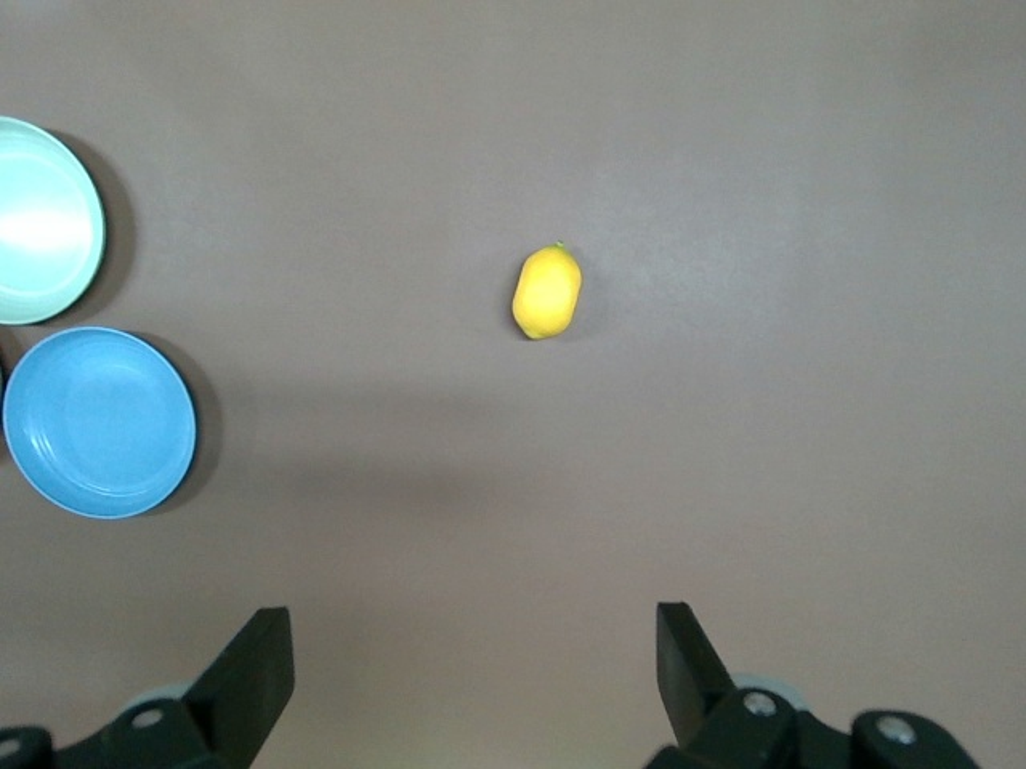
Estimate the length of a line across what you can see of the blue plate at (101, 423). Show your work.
Real span ≈ 19.8 cm
Edges: (100, 327), (100, 518)
Apparent span = 518 − 327 = 191 px
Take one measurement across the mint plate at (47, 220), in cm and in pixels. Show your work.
Real span ≈ 17.1 cm
Edges: (52, 135), (52, 316)
Apparent span = 316 − 135 = 181 px
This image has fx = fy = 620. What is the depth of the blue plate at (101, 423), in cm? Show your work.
Distance from the camera = focal length × real span ÷ apparent span = 620 × 19.8 ÷ 191 = 64.3 cm
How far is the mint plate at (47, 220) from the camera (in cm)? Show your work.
Distance from the camera = focal length × real span ÷ apparent span = 620 × 17.1 ÷ 181 = 58.6 cm
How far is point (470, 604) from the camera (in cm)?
65.6
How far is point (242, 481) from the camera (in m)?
0.650
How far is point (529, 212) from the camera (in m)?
0.603
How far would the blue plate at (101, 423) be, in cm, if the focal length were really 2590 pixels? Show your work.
Distance from the camera = focal length × real span ÷ apparent span = 2590 × 19.8 ÷ 191 = 268.5 cm
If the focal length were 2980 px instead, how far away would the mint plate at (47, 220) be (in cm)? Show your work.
Distance from the camera = focal length × real span ÷ apparent span = 2980 × 17.1 ÷ 181 = 281.5 cm
